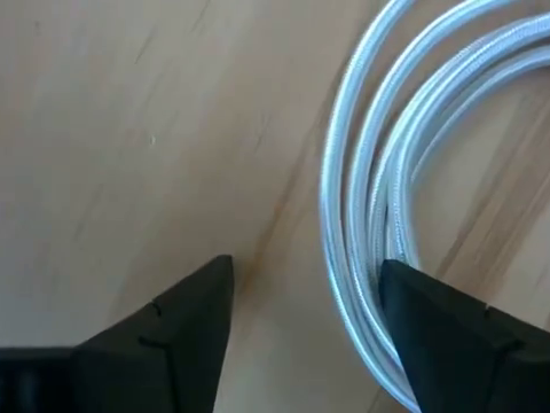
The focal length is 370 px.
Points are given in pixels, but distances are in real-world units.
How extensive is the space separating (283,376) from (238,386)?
1.5cm

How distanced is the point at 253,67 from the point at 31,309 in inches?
3.99

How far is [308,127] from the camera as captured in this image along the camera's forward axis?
118mm

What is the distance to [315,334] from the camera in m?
0.123

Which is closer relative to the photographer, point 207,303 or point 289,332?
point 207,303

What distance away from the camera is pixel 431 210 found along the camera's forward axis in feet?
0.385

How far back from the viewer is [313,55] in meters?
0.117

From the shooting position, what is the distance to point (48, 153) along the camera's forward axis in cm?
11.1

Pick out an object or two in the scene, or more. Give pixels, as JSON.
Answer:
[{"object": "strands", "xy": [364, 286]}]

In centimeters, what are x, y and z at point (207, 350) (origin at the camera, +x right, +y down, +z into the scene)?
(-1.4, 3.1, 7.8)

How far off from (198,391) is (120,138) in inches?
3.03

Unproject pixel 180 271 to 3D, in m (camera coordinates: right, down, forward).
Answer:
(-0.030, 0.021, 0.117)

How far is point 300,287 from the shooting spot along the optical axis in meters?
0.121

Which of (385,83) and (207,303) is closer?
(207,303)

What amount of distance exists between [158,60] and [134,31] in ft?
0.035

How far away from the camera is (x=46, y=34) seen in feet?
0.357

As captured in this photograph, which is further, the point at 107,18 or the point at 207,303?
the point at 107,18

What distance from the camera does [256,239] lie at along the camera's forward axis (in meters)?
0.119
